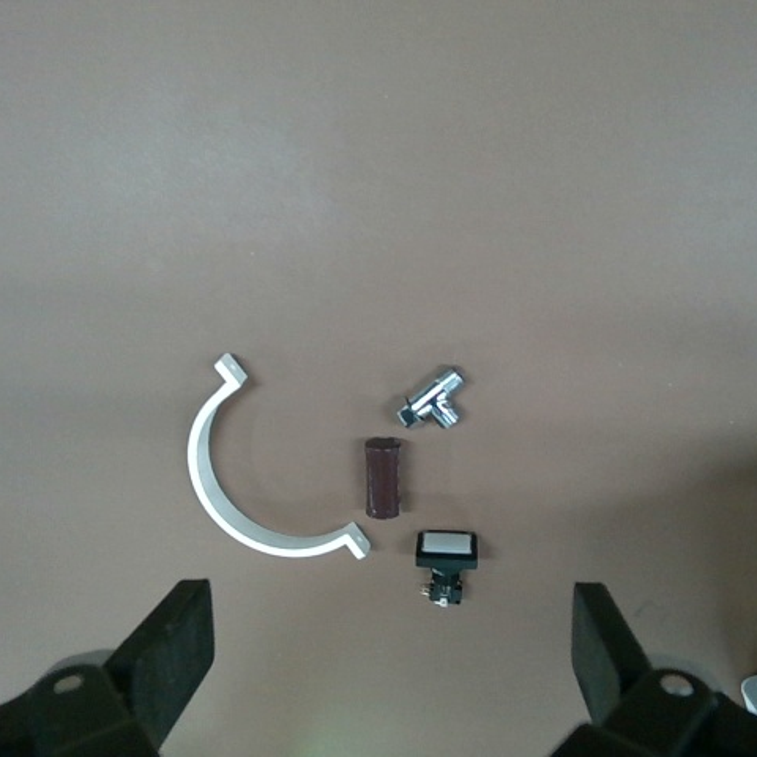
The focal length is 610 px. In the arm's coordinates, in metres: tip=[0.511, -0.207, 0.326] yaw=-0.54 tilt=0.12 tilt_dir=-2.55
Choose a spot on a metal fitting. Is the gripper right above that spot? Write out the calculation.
Metal fitting: pixel (434, 401)
Where the gripper would land: (438, 385)
Error right in the picture ≈ -0.004 m
Error up in the picture ≈ -0.011 m
Picture right, in the arm's axes = (cos(yaw), sin(yaw)) = (cos(-0.54), sin(-0.54)) = (0.858, -0.514)
Picture up, in the arm's axes = (-sin(yaw), cos(yaw)) = (0.514, 0.858)
Move = error right × picture right + error up × picture up = -0.004 × (0.858, -0.514) + (-0.011) × (0.514, 0.858) = (-0.009, -0.007) m
Goal = tip + move = (0.511, -0.207) + (-0.009, -0.007) = (0.502, -0.214) m
Distance to move = √((-0.009)² + (-0.007)²) = 0.011 m
Lined up (within 0.02 m)? 0.011 < 0.02, so yes
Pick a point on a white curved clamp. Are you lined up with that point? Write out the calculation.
White curved clamp: pixel (229, 505)
Where the gripper would land: (438, 385)
Error right in the picture ≈ -0.182 m
Error up in the picture ≈ -0.105 m
Picture right, in the arm's axes = (cos(yaw), sin(yaw)) = (cos(-0.54), sin(-0.54)) = (0.858, -0.514)
Picture up, in the arm's axes = (-sin(yaw), cos(yaw)) = (0.514, 0.858)
Move = error right × picture right + error up × picture up = -0.182 × (0.858, -0.514) + (-0.105) × (0.514, 0.858) = (-0.210, 0.003) m
Goal = tip + move = (0.511, -0.207) + (-0.210, 0.003) = (0.301, -0.204) m
Distance to move = √((-0.210)² + 0.003²) = 0.210 m
Lined up (within 0.02 m)? 0.210 ≥ 0.02, so no
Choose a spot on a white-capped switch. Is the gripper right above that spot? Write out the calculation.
White-capped switch: pixel (447, 555)
Where the gripper would land: (438, 385)
Error right in the picture ≈ 0.004 m
Error up in the picture ≈ -0.137 m
Picture right, in the arm's axes = (cos(yaw), sin(yaw)) = (cos(-0.54), sin(-0.54)) = (0.858, -0.514)
Picture up, in the arm's axes = (-sin(yaw), cos(yaw)) = (0.514, 0.858)
Move = error right × picture right + error up × picture up = 0.004 × (0.858, -0.514) + (-0.137) × (0.514, 0.858) = (-0.067, -0.120) m
Goal = tip + move = (0.511, -0.207) + (-0.067, -0.120) = (0.444, -0.327) m
Distance to move = √((-0.067)² + (-0.120)²) = 0.137 m
Lined up (within 0.02 m)? 0.137 ≥ 0.02, so no
